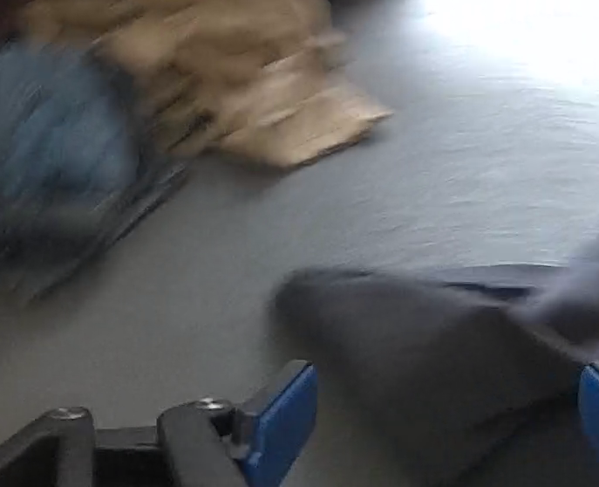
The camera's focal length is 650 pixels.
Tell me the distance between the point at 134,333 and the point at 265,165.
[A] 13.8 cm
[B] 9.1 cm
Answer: A
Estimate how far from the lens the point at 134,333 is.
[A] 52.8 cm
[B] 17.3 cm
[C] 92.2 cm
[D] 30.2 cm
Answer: D
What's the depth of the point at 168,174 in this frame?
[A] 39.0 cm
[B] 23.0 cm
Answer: A
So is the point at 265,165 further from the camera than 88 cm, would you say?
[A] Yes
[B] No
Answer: B
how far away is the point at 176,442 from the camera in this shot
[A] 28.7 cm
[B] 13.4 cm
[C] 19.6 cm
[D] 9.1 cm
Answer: D
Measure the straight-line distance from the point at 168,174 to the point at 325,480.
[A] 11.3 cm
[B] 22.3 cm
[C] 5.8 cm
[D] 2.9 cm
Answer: B
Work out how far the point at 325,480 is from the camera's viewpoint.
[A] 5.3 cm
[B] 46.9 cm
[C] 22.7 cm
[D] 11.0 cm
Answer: C
